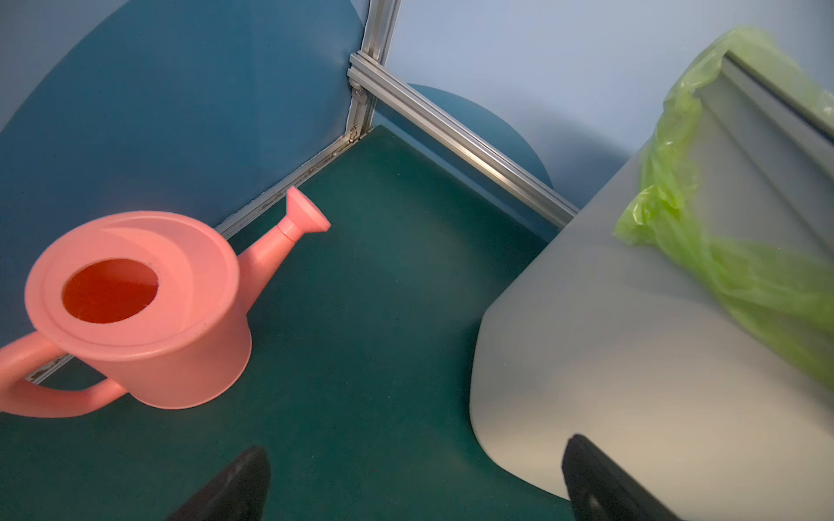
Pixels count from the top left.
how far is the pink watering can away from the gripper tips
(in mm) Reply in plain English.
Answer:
I'd put it at 203 millimetres.
